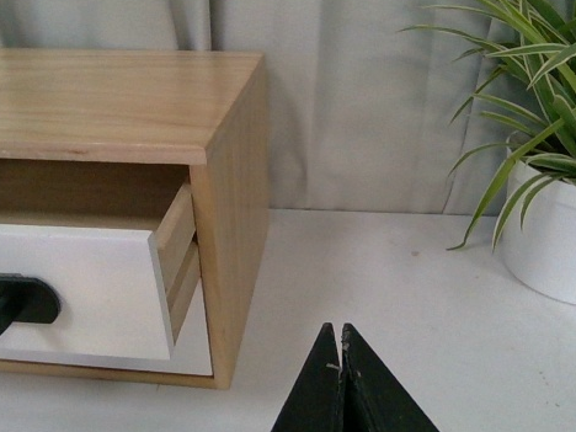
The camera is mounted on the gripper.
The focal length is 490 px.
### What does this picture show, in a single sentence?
It shows a wooden drawer unit with an open drawer and a potted plant on a white surface, with a light curtain behind them and dark gripper tips in the foreground.

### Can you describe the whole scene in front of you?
A small wooden cabinet with a white-fronted drawer pulled partly open stands on the left of a white surface. On the right is a white pot holding a plant with long green leaves edged in a paler colour, and a pale curtain hangs behind everything. The dark tips of my gripper show at the bottom of the view.

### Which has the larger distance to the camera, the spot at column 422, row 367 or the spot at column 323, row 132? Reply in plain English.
That's the spot at column 323, row 132.

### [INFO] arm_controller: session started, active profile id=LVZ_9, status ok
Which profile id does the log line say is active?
The active profile id is LVZ_9.

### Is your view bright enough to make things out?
Yes, the light is soft and even enough to see everything clearly.

